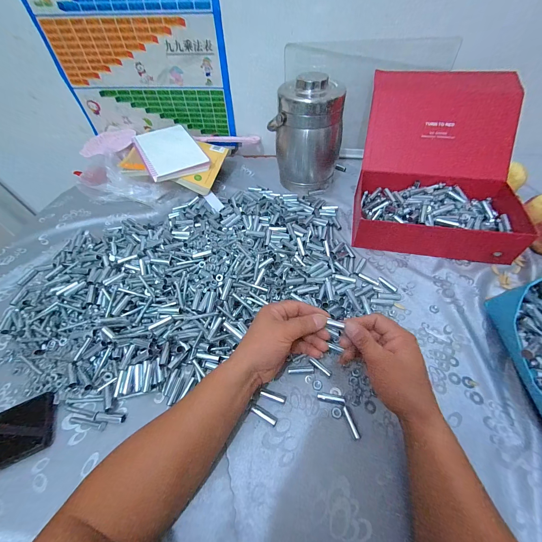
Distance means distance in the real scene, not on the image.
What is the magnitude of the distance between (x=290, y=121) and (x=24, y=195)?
1219mm

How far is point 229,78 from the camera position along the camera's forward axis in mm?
669

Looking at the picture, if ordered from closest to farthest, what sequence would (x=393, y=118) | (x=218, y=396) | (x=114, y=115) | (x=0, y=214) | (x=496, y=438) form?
(x=218, y=396) < (x=496, y=438) < (x=393, y=118) < (x=114, y=115) < (x=0, y=214)

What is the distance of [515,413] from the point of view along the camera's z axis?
0.33 meters

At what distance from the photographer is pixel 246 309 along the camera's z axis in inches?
16.68

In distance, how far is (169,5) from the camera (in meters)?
0.57

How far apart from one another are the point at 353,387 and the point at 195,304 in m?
0.28

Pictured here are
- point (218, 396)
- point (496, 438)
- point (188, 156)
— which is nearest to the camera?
point (218, 396)

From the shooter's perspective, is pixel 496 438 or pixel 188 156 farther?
pixel 188 156

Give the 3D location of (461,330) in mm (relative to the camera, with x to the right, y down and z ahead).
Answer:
(314, 98, 411)

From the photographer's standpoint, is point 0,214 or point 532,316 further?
point 0,214

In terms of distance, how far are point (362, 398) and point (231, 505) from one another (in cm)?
21.2

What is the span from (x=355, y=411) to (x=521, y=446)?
7.79 inches

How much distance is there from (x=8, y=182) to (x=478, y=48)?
69.62 inches

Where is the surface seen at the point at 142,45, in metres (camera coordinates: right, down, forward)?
(-0.322, -0.566, 0.626)

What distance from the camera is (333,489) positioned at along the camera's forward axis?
0.30 metres

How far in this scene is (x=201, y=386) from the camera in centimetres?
30.3

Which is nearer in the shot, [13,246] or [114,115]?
[13,246]

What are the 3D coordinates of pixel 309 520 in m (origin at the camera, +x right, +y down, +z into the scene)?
(0.044, 0.285, 0.285)

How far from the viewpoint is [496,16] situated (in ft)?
2.33

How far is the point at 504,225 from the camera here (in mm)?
498

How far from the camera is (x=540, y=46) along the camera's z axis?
0.72 meters

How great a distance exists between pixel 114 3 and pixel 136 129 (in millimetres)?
280
